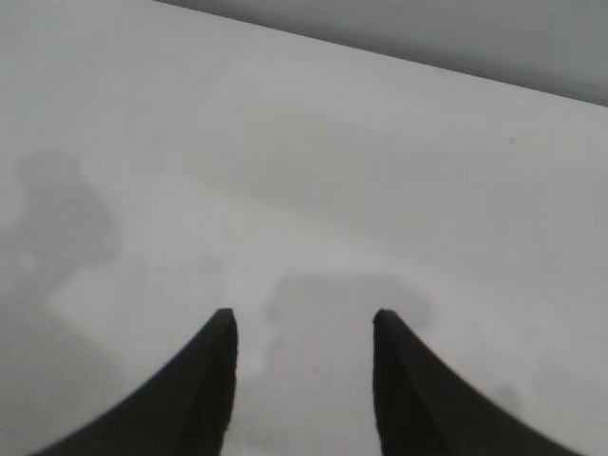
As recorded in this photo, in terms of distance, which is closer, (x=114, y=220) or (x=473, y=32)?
(x=114, y=220)

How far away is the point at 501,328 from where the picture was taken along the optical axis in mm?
241

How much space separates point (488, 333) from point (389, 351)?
15.8 cm

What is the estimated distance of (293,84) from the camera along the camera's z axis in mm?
328

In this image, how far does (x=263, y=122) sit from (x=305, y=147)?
3.3 centimetres

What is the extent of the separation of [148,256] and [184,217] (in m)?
0.03

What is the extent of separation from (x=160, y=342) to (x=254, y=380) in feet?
0.16

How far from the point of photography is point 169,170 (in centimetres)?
28.4

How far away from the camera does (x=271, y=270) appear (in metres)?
0.25

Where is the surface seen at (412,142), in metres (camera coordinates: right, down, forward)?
(0.066, -0.047, 0.303)

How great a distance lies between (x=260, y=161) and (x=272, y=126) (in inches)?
1.11

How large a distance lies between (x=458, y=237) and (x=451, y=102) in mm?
107

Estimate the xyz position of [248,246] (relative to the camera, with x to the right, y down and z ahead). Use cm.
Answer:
(-3.1, 1.6, 25.9)

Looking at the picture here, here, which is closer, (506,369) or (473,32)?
(506,369)

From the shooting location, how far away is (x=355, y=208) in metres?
0.27

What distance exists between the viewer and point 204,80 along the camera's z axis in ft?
1.07

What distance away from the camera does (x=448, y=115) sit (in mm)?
317

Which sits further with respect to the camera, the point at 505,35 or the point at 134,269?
the point at 505,35

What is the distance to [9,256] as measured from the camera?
0.824 ft

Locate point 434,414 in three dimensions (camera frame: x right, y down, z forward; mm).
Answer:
(20, 31, 77)

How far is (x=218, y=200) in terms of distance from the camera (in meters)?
0.27
